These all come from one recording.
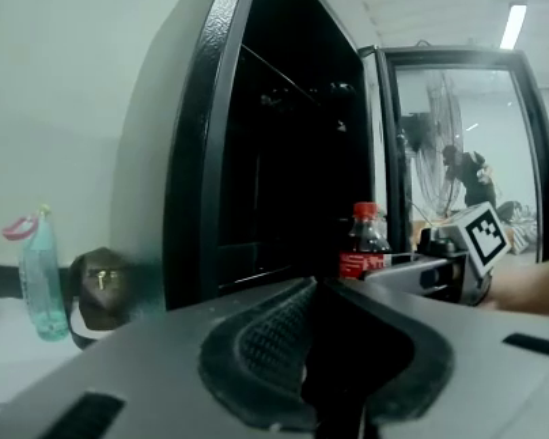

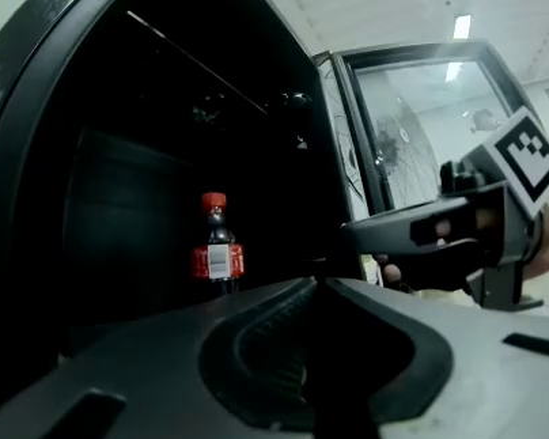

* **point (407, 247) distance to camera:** 12.3 cm
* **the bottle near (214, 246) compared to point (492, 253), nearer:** Point (492, 253)
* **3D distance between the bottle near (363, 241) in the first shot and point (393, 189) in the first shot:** 17.7 cm
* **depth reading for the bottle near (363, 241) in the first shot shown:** 22.0 cm
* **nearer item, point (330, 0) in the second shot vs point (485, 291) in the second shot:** Point (485, 291) in the second shot
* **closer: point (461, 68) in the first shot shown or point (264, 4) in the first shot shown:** Point (264, 4) in the first shot shown
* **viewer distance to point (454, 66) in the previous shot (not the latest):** 25.8 cm
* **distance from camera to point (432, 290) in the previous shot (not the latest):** 17.5 cm
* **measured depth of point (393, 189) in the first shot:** 32.9 cm
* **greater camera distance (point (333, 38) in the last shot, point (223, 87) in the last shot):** Point (333, 38) in the last shot
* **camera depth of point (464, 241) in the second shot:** 11.5 cm
